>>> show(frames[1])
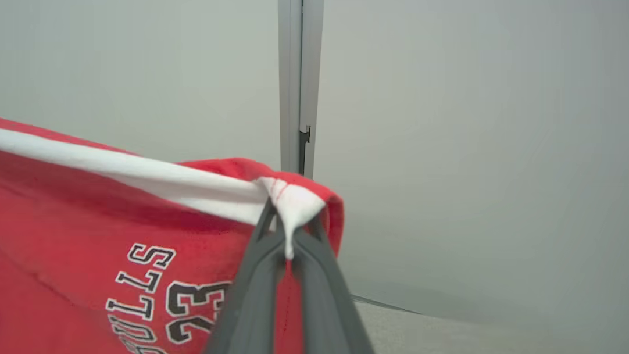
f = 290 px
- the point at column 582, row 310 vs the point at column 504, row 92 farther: The point at column 582, row 310
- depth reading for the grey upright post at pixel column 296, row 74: 49 cm
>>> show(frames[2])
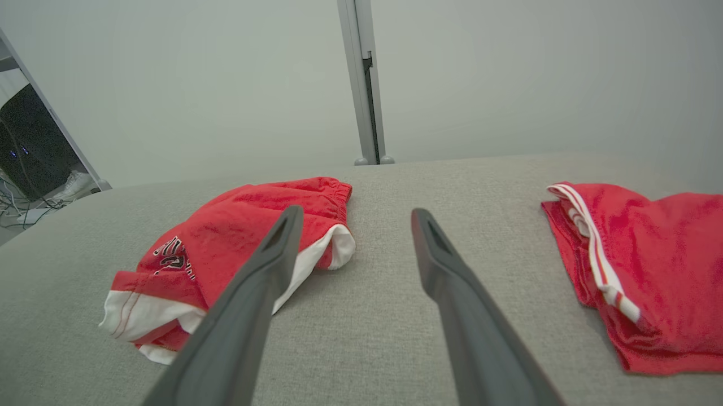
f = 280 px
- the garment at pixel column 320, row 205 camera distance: 28 cm
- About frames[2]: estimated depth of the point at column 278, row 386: 19 cm
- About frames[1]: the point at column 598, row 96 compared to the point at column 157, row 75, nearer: The point at column 598, row 96
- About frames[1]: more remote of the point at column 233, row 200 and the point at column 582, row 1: The point at column 582, row 1
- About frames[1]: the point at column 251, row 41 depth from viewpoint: 47 cm
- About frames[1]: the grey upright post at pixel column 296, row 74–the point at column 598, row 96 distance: 45 cm
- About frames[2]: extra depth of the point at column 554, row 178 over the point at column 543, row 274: 12 cm
